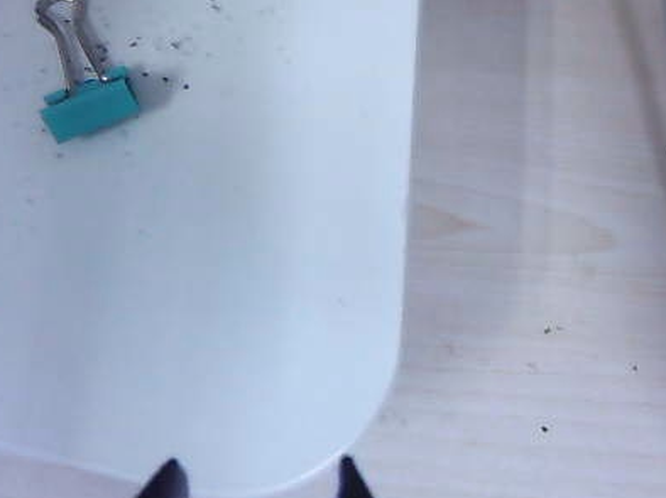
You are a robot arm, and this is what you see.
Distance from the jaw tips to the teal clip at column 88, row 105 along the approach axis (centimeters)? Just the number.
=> 13.5
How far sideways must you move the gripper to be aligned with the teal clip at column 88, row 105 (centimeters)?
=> 6.6 left
